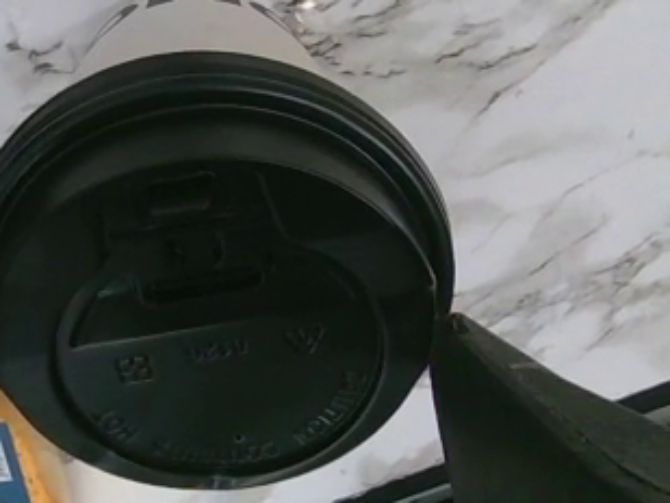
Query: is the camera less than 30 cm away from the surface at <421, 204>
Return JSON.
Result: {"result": true}
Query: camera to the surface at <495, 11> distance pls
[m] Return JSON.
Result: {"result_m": 0.251}
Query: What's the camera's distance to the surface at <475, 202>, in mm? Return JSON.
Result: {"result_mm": 285}
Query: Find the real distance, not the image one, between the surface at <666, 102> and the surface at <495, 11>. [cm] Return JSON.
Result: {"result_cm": 6.7}
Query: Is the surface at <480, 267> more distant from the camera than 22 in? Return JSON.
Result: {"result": false}
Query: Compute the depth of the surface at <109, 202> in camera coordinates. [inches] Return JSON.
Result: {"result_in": 5.0}
